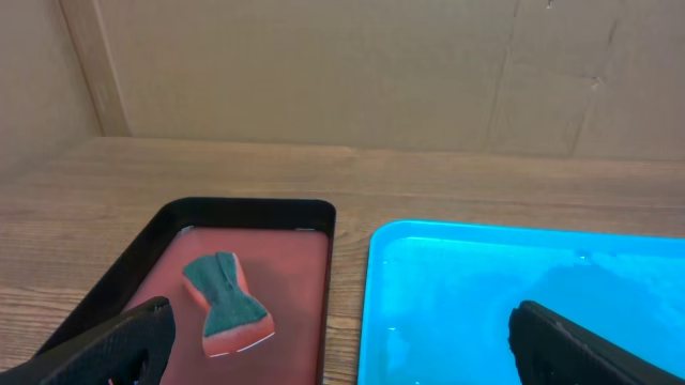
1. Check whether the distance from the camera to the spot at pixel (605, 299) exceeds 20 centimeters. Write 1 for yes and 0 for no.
1
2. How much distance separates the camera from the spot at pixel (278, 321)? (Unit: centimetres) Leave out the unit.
29.0
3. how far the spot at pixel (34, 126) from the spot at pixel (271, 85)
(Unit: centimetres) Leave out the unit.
39.4
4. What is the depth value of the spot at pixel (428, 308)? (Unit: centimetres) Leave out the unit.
30.4
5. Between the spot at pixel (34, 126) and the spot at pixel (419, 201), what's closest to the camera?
spot at pixel (419, 201)
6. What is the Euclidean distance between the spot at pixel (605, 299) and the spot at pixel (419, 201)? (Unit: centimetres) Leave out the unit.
22.2
